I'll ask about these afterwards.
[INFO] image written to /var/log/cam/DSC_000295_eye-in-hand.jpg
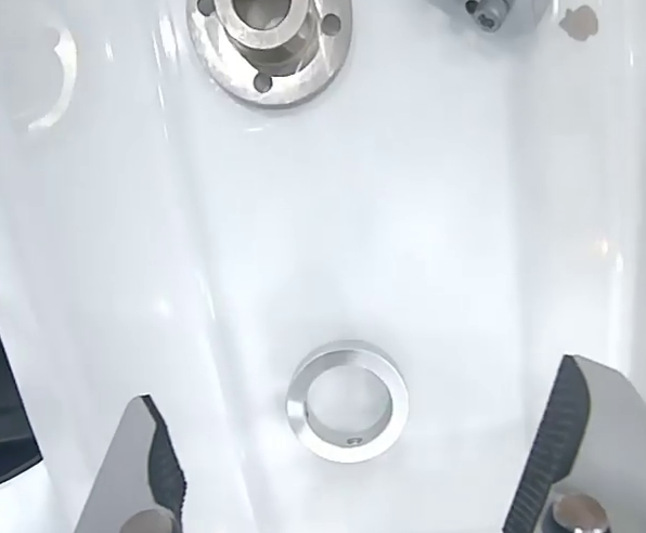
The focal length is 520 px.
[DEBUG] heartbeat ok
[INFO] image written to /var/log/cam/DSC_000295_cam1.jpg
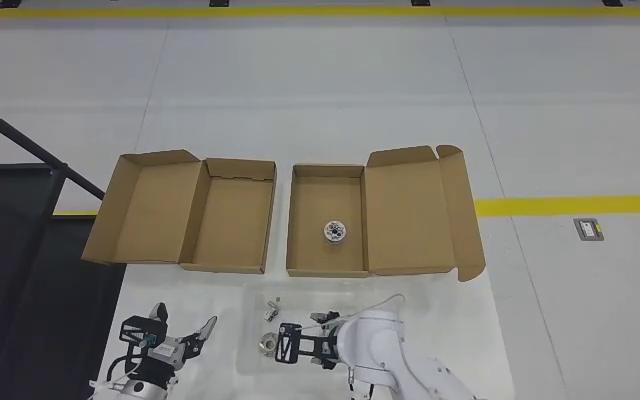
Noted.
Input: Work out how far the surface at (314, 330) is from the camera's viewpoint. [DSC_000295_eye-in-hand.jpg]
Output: roughly 21.4 cm
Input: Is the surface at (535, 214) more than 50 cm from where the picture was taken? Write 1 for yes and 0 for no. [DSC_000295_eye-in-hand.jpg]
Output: 0
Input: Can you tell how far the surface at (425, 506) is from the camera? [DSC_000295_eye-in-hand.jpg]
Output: roughly 22.0 cm
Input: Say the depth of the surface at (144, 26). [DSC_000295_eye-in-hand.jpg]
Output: roughly 20.6 cm
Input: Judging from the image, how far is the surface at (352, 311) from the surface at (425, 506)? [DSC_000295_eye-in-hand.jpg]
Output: roughly 9.5 cm
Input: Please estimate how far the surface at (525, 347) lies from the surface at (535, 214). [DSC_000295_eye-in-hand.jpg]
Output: roughly 5.3 cm
